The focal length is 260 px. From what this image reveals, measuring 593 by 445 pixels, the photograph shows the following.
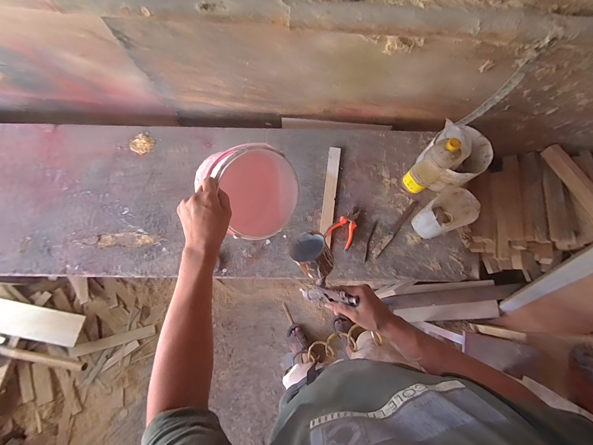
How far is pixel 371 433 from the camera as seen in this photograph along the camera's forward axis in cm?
25.4

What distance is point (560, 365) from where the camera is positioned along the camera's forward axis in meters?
1.011

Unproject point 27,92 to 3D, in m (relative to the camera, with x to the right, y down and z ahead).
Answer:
(-1.025, -0.497, 0.998)

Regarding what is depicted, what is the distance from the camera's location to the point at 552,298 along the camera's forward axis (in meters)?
1.258

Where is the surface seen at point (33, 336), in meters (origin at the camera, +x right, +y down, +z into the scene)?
(-1.417, 0.613, 1.401)

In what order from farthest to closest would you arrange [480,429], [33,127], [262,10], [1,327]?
1. [1,327]
2. [33,127]
3. [262,10]
4. [480,429]

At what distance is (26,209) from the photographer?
0.884m

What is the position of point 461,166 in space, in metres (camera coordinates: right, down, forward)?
(0.580, -0.197, 0.899)

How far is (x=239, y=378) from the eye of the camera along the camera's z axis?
1440 mm

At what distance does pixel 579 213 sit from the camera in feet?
3.506

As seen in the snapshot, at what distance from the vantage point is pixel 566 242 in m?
1.115

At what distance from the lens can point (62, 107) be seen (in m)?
1.088

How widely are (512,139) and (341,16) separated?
1.032m

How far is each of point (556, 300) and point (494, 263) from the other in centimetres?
29.3

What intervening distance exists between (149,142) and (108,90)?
263mm

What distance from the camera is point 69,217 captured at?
34.62 inches

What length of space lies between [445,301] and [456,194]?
96.1 centimetres

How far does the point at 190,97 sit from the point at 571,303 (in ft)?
6.303

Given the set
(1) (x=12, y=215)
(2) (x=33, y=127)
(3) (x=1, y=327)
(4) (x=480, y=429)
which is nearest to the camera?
(4) (x=480, y=429)

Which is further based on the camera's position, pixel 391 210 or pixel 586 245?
pixel 586 245

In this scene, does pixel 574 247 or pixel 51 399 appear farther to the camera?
pixel 51 399

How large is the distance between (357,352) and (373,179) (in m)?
0.565
